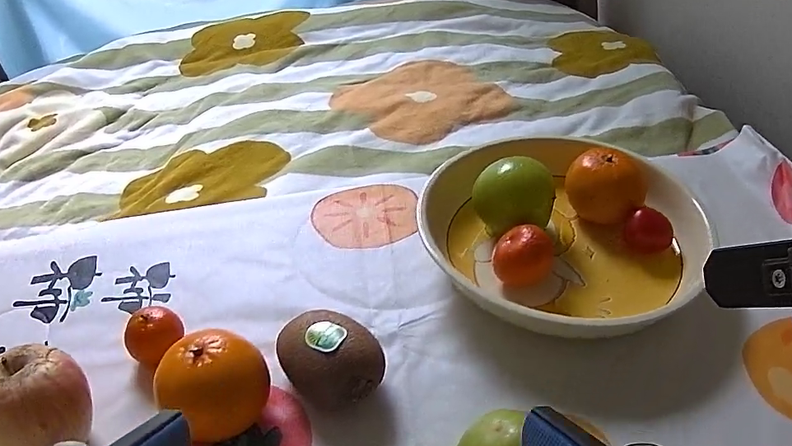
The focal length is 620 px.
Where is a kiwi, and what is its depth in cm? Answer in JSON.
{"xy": [332, 372], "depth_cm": 30.8}
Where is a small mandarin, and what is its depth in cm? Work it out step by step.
Location: (524, 254)
Edge pixels: (491, 261), (555, 251)
Size in pixels = sqrt((555 - 491)^2 + (261 - 251)^2) = 65 px
Physical size: about 3.9 cm
Distance from the camera = focal length * physical size / size in pixels = 620 * 3.9 / 65 = 37.2 cm
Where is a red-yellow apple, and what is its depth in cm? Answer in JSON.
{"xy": [30, 405], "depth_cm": 27.2}
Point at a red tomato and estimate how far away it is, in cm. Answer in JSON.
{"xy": [649, 229], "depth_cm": 37.3}
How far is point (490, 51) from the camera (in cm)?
109.0
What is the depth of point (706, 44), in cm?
104.9
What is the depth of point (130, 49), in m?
1.262
